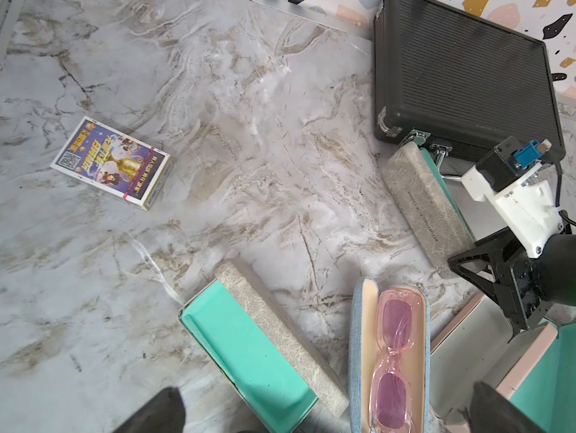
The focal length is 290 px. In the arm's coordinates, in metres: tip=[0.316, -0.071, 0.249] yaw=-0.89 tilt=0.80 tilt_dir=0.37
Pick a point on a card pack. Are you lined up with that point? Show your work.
Card pack: at (110, 163)
Spot straight below the gripper: (258, 347)
Gap right in the image ≈ -0.159 m
Gap up in the image ≈ 0.169 m
Image right, in the arm's axes = (cos(yaw), sin(yaw)) = (cos(-0.89), sin(-0.89)) = (0.629, -0.777)
Image up, in the arm's axes = (-sin(yaw), cos(yaw)) = (0.777, 0.629)
Move = gap right × image right + gap up × image up = -0.159 × (0.629, -0.777) + 0.169 × (0.777, 0.629) = (0.031, 0.230) m
New position = tip + move = (0.316, -0.071) + (0.031, 0.230) = (0.347, 0.159) m
Length of the move = √(0.031² + 0.230²) = 0.232 m
Lined up (within 0.02 m)? 0.232 ≥ 0.02, so no
